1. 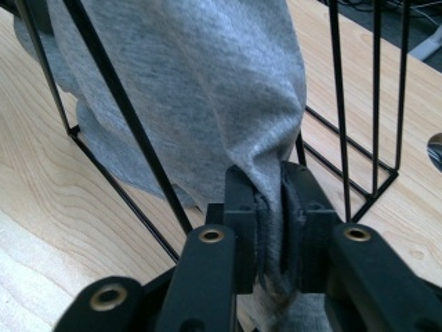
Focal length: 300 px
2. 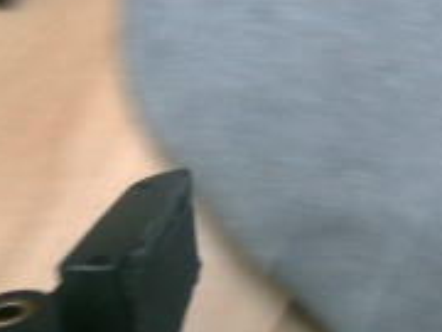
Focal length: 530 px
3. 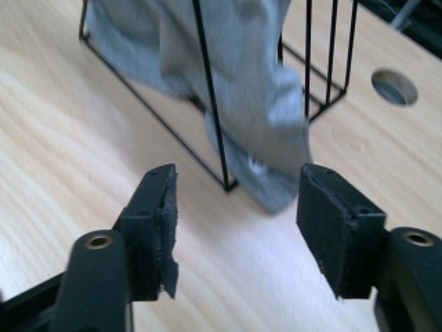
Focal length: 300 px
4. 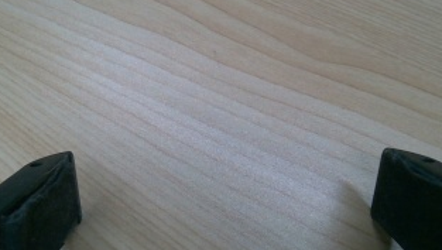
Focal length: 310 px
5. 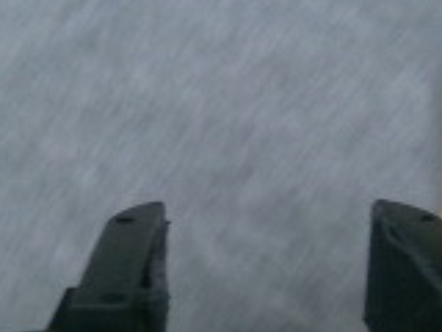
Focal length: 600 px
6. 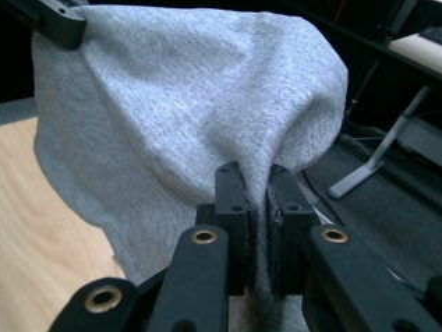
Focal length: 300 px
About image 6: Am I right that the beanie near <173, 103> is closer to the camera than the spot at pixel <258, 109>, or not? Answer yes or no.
no
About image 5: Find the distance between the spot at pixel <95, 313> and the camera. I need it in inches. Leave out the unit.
2.7
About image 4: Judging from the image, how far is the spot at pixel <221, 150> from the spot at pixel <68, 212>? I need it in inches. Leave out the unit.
2.1
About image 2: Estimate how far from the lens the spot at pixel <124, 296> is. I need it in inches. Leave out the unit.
2.9
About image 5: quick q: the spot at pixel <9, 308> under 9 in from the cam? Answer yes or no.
yes
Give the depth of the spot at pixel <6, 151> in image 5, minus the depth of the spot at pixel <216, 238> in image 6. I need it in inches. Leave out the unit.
3.3
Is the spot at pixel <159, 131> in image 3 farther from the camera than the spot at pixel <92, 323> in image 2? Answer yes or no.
yes
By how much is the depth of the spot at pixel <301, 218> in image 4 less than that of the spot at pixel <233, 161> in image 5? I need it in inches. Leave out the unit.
2.1
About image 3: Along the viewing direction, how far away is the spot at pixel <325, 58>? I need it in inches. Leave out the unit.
12.1
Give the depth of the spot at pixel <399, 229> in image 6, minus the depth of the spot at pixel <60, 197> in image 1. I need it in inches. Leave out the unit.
46.9
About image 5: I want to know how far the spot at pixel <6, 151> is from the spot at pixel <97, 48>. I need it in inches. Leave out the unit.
1.5
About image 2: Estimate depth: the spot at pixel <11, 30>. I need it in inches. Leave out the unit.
8.5
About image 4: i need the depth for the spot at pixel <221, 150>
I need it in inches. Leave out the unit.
4.2
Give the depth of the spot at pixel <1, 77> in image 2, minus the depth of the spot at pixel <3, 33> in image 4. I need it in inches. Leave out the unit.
2.9
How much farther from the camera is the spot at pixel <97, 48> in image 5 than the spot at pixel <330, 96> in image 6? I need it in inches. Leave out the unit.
1.6
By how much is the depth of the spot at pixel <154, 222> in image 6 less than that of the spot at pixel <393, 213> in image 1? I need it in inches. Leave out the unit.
1.2
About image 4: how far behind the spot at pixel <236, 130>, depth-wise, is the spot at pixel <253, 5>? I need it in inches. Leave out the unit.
1.3
